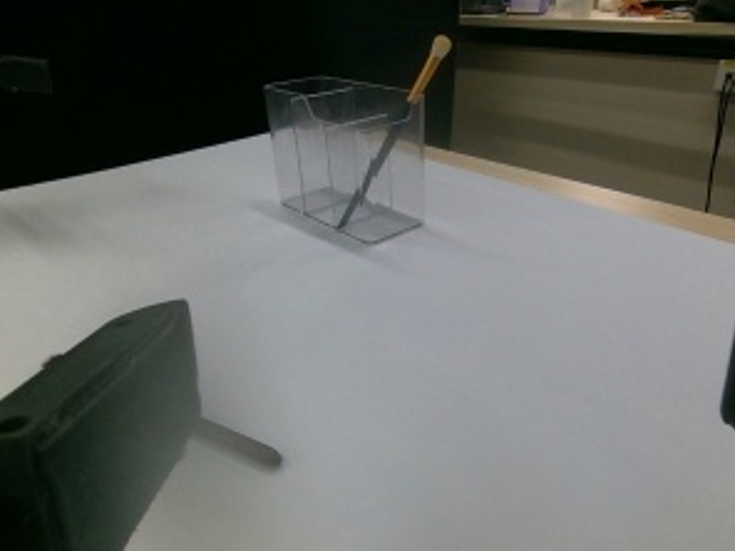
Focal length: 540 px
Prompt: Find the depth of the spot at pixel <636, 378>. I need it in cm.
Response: Maybe 25.2 centimetres.

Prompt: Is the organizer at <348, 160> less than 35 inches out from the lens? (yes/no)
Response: yes

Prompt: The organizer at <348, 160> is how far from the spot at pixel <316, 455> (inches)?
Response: They're about 9.0 inches apart.

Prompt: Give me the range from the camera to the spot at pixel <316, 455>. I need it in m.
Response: 0.228 metres, roughly.

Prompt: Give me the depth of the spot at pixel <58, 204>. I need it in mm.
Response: Close to 513 millimetres.

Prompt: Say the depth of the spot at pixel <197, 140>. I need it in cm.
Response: The spot at pixel <197, 140> sits about 95.3 centimetres away.

